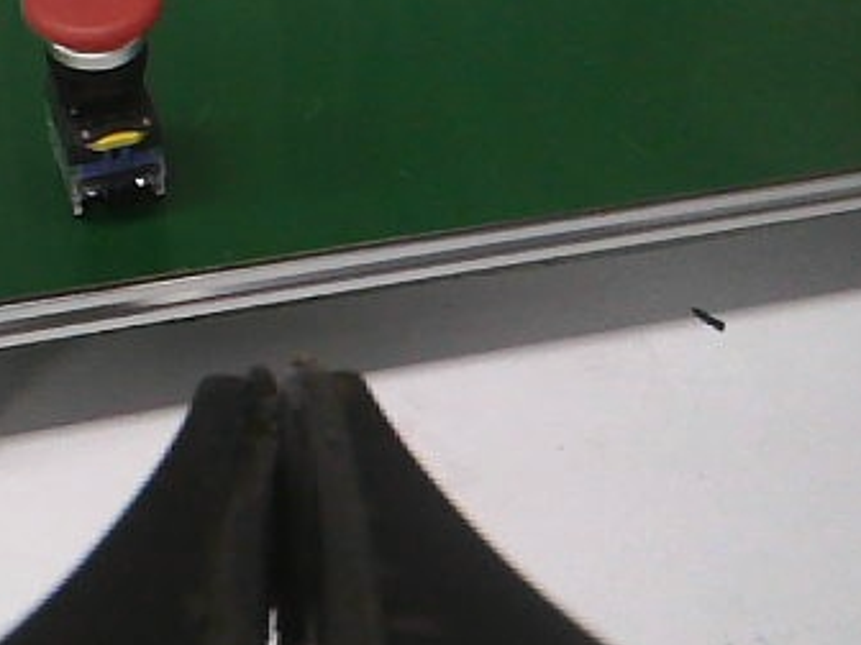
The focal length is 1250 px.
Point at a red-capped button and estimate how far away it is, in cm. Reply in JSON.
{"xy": [90, 1], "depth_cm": 34.4}
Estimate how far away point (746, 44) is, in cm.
45.2
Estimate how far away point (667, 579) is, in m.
0.386
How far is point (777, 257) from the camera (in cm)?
47.4
